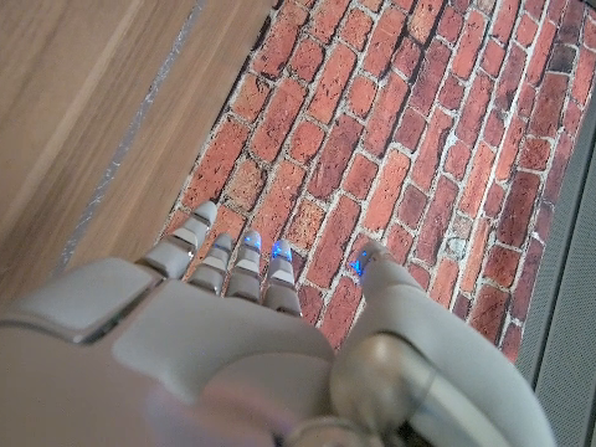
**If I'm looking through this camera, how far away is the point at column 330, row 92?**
about 61.3 cm

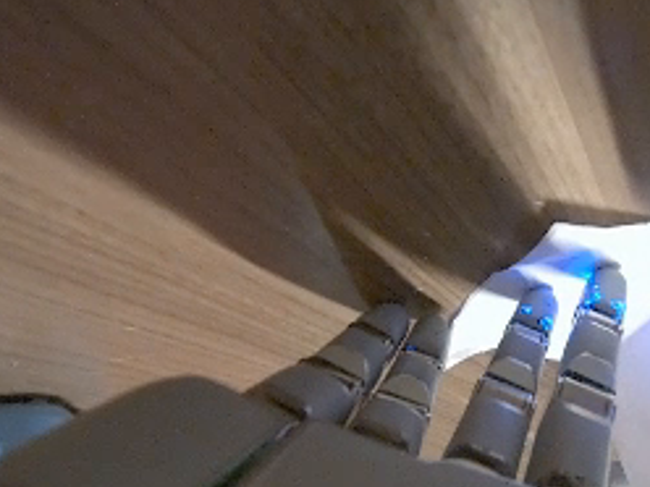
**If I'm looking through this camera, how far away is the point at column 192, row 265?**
about 17.7 cm

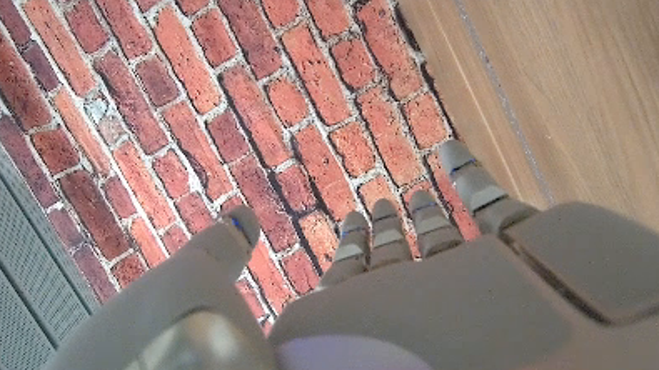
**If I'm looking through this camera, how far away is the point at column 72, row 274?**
about 157.7 cm

